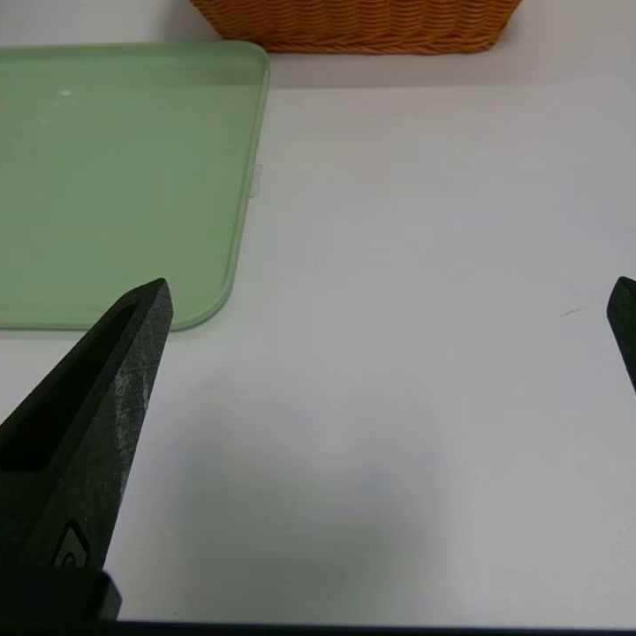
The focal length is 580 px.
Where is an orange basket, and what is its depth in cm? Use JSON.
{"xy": [426, 27], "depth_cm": 43.2}
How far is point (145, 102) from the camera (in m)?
0.443
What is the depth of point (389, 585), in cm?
25.9
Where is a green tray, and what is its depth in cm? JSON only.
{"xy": [5, 179], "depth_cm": 40.8}
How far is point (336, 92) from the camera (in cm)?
44.0
